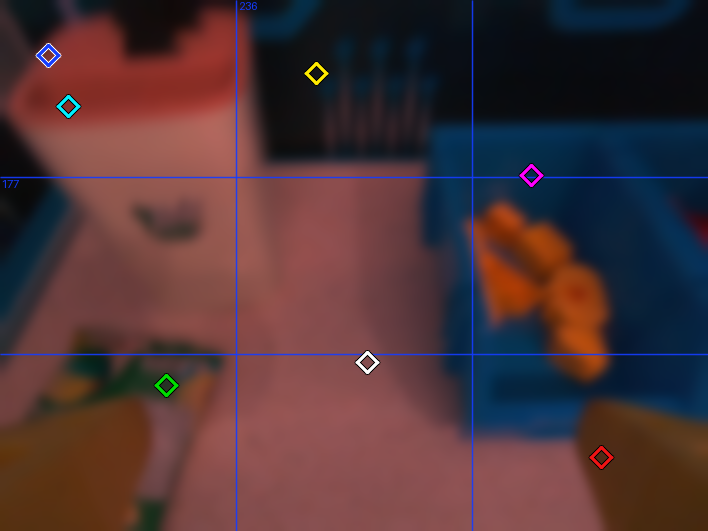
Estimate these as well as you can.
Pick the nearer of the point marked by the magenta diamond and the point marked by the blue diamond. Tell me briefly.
The point marked by the blue diamond is closer.
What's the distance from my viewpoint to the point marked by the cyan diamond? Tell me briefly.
The depth is 26.9 centimeters.
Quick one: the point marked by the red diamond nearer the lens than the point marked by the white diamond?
yes
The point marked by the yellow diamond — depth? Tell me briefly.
It's about 46.1 centimeters away.
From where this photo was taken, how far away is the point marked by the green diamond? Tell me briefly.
31.6 centimeters.
